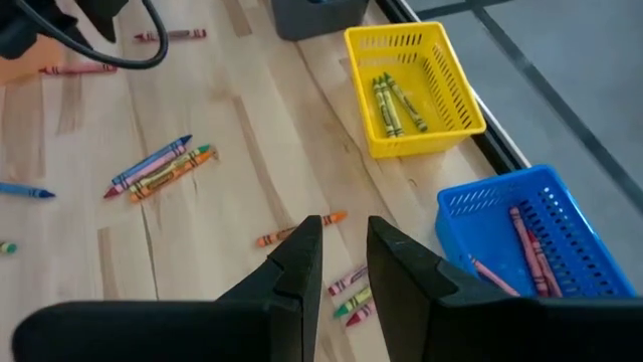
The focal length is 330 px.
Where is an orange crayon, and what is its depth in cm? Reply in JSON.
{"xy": [182, 167], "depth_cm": 33.9}
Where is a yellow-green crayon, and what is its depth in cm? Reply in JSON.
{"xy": [416, 117], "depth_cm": 36.6}
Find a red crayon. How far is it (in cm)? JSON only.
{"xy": [148, 36], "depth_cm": 42.8}
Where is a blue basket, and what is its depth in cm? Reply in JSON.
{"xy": [474, 225], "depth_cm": 32.0}
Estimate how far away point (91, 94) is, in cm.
38.7
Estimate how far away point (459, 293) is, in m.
0.061
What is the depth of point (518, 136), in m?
1.367
